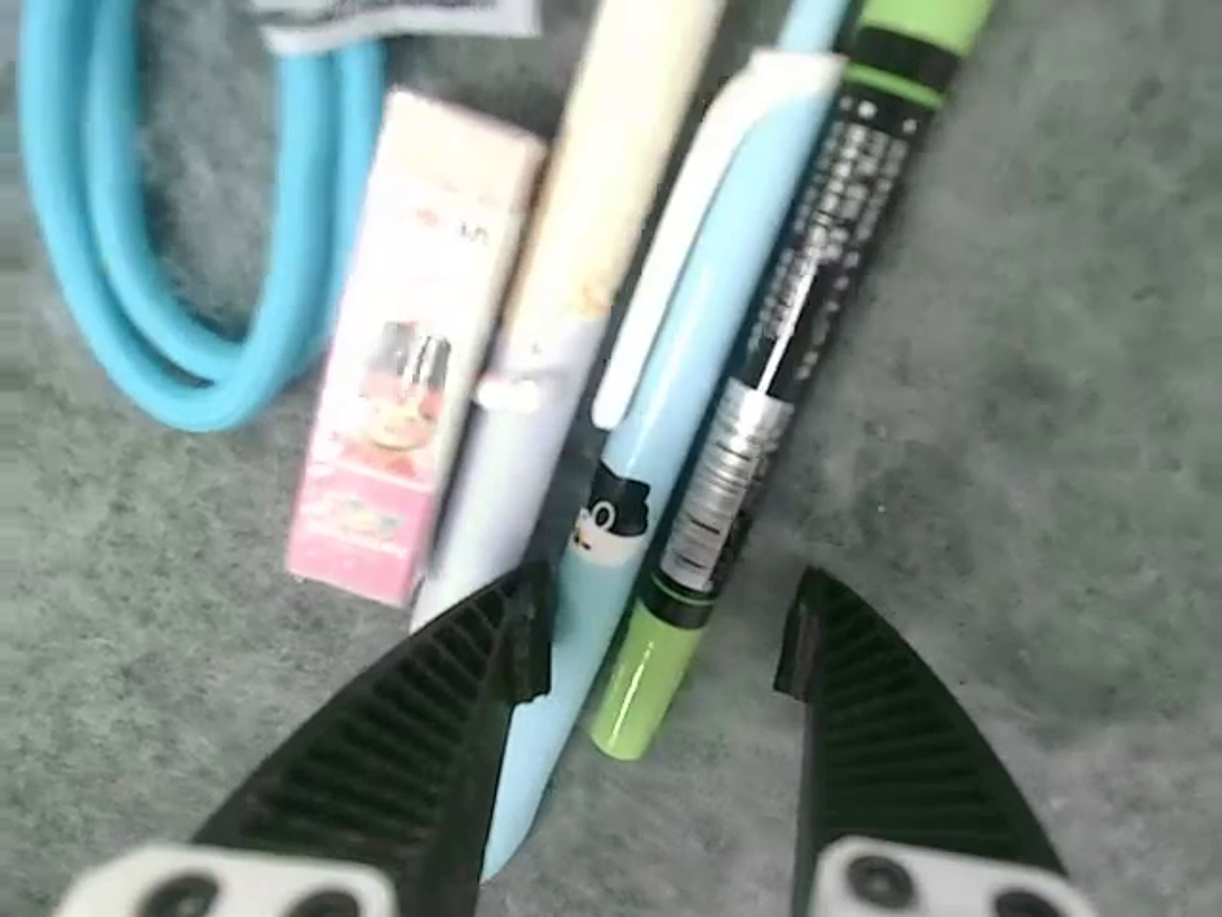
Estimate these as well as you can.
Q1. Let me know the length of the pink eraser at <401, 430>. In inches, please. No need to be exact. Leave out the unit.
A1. 2

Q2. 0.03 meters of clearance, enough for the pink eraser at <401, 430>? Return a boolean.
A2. True

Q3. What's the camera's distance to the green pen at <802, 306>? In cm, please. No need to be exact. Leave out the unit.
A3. 10

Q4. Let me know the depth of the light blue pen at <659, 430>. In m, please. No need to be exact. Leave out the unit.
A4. 0.11

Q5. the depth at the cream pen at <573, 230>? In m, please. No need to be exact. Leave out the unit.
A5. 0.10

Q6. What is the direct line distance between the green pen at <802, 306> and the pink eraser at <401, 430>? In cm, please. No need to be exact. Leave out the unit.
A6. 5

